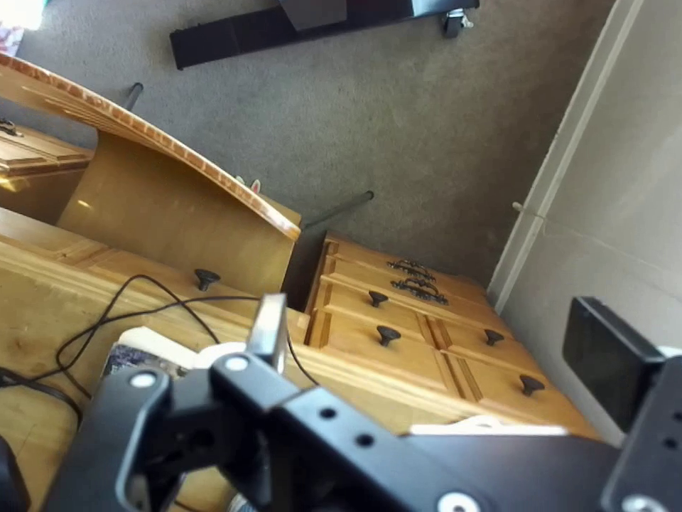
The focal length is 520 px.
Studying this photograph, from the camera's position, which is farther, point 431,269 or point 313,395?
point 431,269

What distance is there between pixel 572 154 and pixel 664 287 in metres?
0.471

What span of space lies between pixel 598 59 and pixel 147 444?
4.093 feet

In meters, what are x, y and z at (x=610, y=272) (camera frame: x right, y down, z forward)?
(0.416, 0.025, 0.820)

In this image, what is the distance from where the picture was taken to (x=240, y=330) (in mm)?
515

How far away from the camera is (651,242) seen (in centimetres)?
75.4

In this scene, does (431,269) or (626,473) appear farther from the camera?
(431,269)

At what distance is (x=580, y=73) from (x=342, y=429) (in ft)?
4.101

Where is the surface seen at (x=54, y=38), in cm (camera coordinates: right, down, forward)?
(-64.6, -48.9, 115.7)

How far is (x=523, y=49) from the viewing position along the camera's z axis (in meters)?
1.136

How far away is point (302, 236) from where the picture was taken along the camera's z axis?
49.13 inches

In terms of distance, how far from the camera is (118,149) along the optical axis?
0.795 m

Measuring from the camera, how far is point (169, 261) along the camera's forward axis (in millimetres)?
814

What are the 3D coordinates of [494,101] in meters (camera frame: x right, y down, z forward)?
(0.339, -0.341, 1.164)

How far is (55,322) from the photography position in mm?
506

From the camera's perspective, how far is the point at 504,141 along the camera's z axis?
1.185 meters

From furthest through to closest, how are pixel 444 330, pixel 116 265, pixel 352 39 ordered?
pixel 352 39 → pixel 444 330 → pixel 116 265

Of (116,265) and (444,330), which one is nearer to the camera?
(116,265)

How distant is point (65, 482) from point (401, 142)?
1165mm

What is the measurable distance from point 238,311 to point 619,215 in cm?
64.7

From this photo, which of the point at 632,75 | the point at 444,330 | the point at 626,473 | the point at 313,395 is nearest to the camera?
the point at 626,473

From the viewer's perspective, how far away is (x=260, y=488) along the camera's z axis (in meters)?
0.103

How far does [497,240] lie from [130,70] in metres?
0.927
